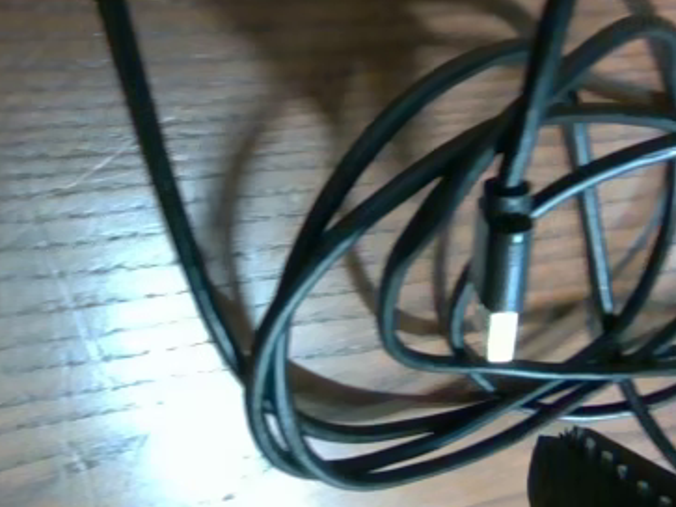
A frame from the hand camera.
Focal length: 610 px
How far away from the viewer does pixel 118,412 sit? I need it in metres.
0.133 meters
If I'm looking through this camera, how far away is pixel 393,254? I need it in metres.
0.122 meters
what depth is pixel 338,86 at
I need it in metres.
0.122 meters
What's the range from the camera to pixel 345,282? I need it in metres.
0.146 meters
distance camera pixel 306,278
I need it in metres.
0.106 meters
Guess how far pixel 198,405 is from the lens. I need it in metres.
0.143 meters
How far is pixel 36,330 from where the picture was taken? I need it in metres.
0.115 meters
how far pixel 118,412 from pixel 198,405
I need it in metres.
0.019 meters
